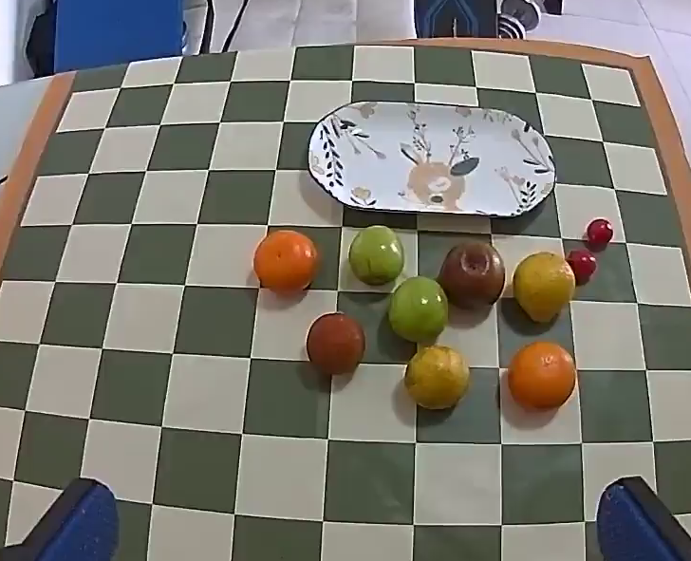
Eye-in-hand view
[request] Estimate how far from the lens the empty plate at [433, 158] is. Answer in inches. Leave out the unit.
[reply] 25.8
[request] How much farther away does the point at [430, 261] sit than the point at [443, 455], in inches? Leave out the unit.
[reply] 3.6
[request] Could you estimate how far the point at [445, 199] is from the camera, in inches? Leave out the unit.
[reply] 24.7
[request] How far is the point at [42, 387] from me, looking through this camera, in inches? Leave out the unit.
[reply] 21.5
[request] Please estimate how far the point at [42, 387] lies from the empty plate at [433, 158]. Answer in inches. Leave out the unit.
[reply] 19.7
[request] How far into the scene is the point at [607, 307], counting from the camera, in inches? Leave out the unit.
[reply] 22.5
